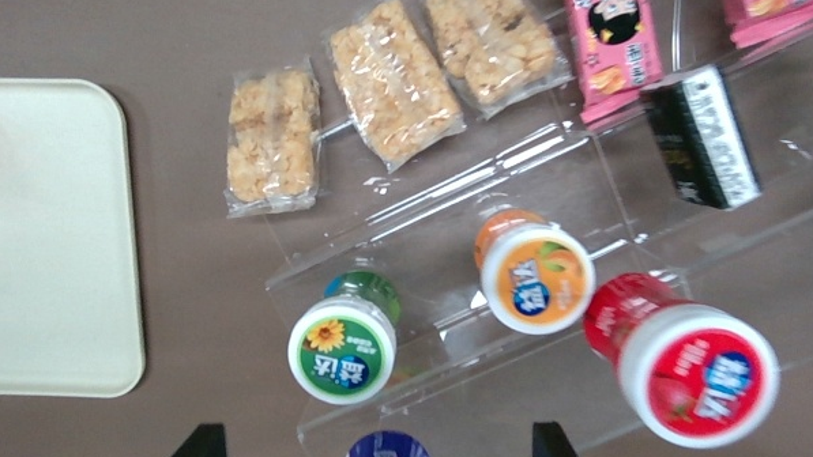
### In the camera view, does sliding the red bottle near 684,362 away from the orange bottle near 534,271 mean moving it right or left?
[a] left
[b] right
b

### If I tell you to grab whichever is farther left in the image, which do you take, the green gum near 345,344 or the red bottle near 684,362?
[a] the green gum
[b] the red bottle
a

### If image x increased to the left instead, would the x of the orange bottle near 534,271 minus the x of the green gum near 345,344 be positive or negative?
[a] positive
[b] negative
b

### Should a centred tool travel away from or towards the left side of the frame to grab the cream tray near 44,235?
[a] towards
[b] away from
a

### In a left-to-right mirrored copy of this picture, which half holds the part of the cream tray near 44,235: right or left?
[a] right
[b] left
a

